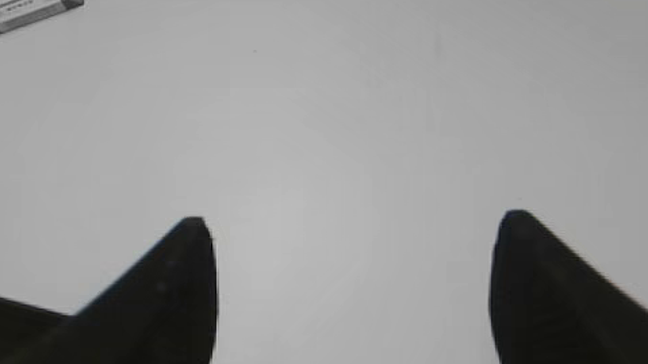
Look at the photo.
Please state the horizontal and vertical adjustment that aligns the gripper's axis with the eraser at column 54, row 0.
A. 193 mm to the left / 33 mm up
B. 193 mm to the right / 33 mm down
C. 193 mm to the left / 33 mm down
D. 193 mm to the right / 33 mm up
C. 193 mm to the left / 33 mm down
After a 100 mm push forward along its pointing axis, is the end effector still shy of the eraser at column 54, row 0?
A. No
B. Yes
B. Yes
